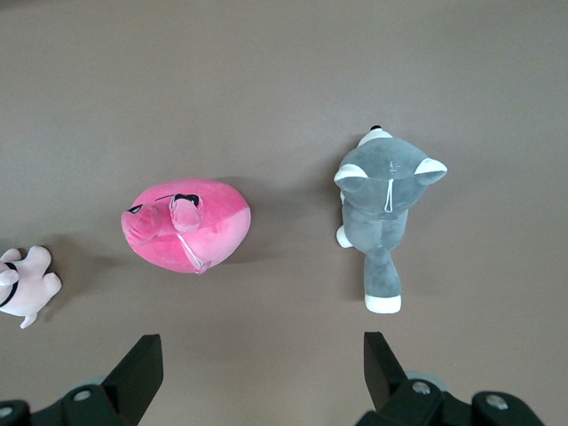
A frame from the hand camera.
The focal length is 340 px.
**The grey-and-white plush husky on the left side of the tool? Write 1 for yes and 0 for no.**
0

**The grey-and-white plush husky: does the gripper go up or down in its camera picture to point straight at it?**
up

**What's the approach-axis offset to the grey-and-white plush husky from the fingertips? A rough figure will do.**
~296 mm

